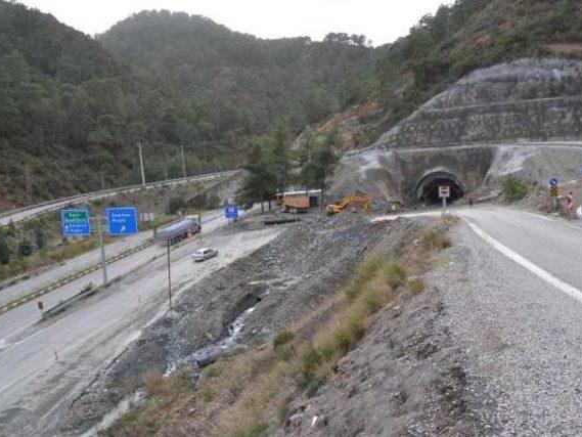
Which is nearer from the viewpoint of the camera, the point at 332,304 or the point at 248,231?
the point at 332,304

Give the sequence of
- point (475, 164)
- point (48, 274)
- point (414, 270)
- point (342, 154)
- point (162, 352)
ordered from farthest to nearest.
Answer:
1. point (342, 154)
2. point (475, 164)
3. point (48, 274)
4. point (162, 352)
5. point (414, 270)

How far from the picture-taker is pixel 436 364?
677 centimetres

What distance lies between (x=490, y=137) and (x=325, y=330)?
53273 millimetres

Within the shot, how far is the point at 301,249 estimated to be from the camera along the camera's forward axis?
3543cm

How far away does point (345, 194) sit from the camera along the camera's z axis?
56236 mm

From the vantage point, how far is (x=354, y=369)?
8.54 m

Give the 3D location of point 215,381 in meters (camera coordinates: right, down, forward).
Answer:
(-2.39, 5.15, 16.69)

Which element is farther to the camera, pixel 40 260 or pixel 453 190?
pixel 453 190

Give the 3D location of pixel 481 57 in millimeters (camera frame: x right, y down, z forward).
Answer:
(25005, -21100, 68499)

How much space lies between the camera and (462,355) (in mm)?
6745

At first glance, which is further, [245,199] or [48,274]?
[245,199]

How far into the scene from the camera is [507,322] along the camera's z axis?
7.84 metres

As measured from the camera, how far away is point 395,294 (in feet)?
38.6

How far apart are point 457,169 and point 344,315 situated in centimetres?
4894

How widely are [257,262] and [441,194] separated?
553 inches

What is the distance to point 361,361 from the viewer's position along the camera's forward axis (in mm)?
8673

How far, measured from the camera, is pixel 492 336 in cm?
730

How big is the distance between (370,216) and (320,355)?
2891 centimetres

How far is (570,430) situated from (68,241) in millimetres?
55106

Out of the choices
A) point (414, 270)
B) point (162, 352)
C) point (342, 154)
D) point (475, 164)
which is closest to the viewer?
point (414, 270)

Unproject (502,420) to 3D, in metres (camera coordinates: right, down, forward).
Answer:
(2.09, 1.99, 5.13)

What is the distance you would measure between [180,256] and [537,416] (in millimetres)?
41004
